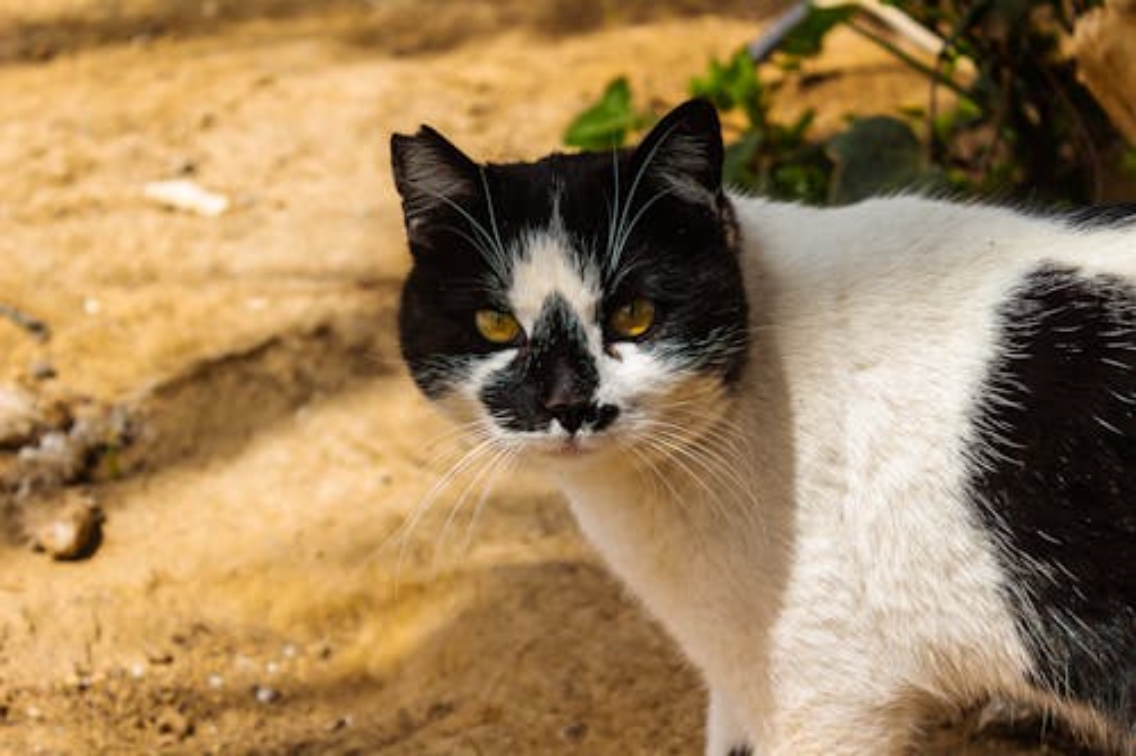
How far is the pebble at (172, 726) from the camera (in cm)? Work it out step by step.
Edge pixels: (155, 724), (193, 724)
Physical size ≈ 7.8 cm
Apparent size = 193 − 155 = 38 px
Focal length ≈ 1360 px
Depth = focal length × physical size ÷ apparent size = 1360 × 7.8 ÷ 38 = 279.2 cm
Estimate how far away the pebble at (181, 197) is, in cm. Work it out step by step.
Edge pixels: (146, 184), (227, 208)
Physical size ≈ 26.4 cm
Apparent size = √((227 − 146)² + (208 − 184)²) = 84 px
Depth = focal length × physical size ÷ apparent size = 1360 × 26.4 ÷ 84 = 427.4 cm
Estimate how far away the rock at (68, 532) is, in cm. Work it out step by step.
Edge pixels: (33, 533), (102, 533)
Physical size ≈ 15.8 cm
Apparent size = 102 − 33 = 69 px
Depth = focal length × physical size ÷ apparent size = 1360 × 15.8 ÷ 69 = 311.4 cm
